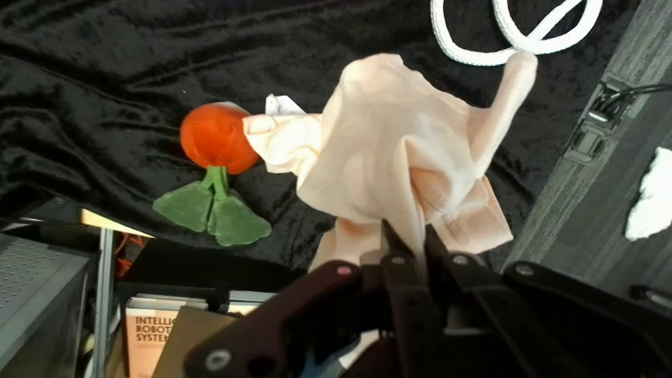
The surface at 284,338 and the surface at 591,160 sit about 1697 mm from each other.
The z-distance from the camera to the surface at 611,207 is 1551 mm.
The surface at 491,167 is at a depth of 489 mm.
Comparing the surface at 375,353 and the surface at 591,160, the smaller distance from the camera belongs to the surface at 375,353.
